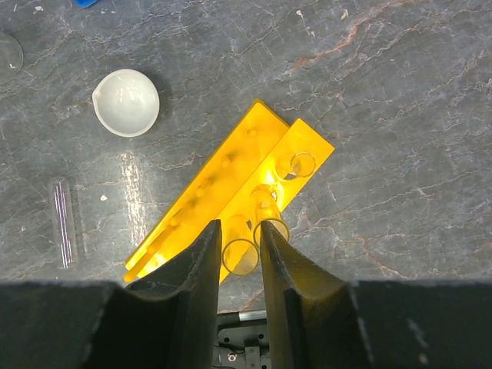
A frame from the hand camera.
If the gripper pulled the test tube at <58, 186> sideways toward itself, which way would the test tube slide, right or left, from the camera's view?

right

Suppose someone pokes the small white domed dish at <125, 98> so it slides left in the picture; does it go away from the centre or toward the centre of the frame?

away from the centre

